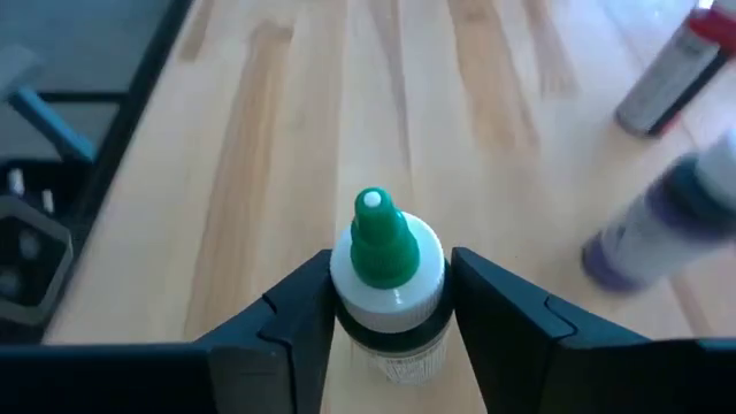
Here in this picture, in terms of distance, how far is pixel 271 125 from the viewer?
25.7 centimetres

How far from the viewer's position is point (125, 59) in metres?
0.297

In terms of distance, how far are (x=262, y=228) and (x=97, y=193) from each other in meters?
0.107

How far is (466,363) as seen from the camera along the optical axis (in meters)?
0.175

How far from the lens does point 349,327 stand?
97mm

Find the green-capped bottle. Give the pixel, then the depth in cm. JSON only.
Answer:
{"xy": [385, 286], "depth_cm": 8.5}

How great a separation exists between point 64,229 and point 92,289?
0.112 ft

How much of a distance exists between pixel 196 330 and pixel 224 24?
0.856 ft

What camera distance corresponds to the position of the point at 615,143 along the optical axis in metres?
0.246

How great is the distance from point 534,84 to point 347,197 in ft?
0.557

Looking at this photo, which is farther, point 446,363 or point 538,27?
point 538,27

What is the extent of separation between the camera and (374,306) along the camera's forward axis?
0.086 m

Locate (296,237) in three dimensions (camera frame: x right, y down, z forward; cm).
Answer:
(-4.0, 1.8, 21.1)

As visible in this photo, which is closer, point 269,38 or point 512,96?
point 512,96

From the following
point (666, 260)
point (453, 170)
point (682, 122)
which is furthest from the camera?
point (682, 122)

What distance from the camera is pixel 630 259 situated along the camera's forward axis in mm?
169

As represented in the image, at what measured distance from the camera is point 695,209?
13.5 centimetres

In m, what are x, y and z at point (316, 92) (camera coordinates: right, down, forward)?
(-0.036, -0.084, 0.274)
